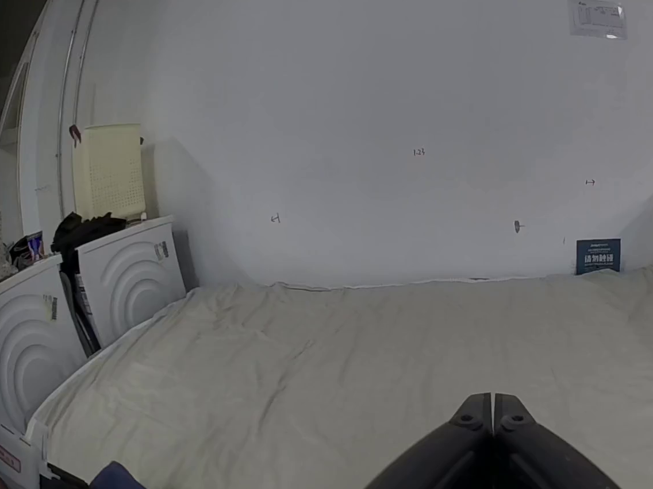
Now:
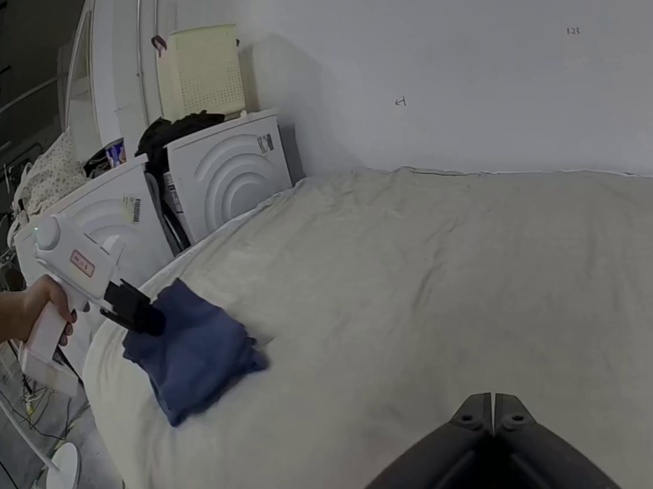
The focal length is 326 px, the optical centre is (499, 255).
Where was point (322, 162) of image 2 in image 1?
[211, 272]
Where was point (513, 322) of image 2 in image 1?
[326, 437]
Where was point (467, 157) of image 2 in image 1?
[334, 271]
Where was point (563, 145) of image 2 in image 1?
[415, 257]
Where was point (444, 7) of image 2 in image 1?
[311, 130]
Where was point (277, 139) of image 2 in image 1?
[171, 247]
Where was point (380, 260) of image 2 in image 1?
[243, 382]
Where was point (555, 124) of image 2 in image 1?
[407, 239]
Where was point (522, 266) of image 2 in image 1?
[344, 388]
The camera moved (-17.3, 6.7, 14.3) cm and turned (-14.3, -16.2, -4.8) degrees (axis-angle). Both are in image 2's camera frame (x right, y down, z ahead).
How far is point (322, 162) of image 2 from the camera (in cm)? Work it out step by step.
Match in image 1: (211, 272)
Lens distortion: too large to triangulate
Depth by eye ≈ 132.4 cm
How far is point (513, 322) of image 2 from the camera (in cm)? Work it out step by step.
Match in image 1: (326, 437)
Lens distortion: too large to triangulate
Depth by eye ≈ 39.3 cm
